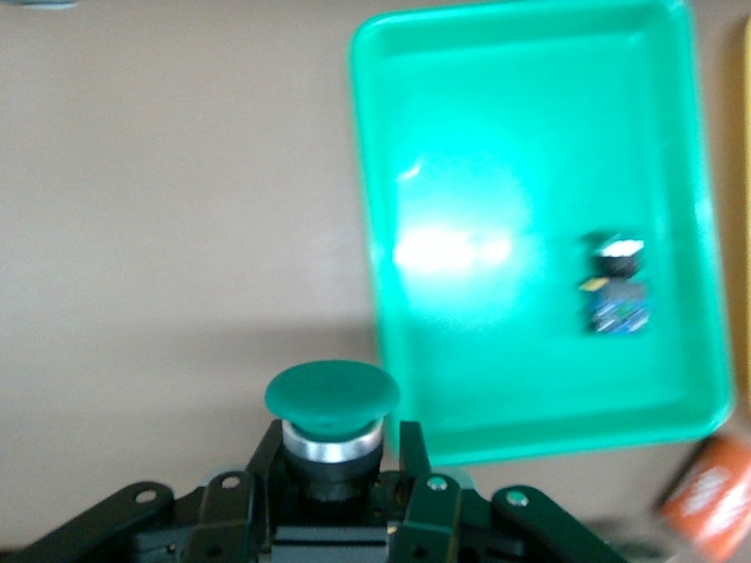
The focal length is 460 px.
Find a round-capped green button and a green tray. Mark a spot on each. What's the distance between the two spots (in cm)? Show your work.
Round-capped green button: at (330, 398), depth ≈ 12.5 cm
Green tray: at (530, 128), depth ≈ 35.5 cm
Offset in the image plane ≈ 20.3 cm
Depth offset = 35.5 − 12.5 = 23.0 cm
Straight-line distance = √(offset in the image plane² + depth offset²) = √(20.3² + 23.0²) = 30.7 cm
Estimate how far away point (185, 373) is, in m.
0.353
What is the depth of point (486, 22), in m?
0.339
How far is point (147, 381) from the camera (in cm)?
35.3
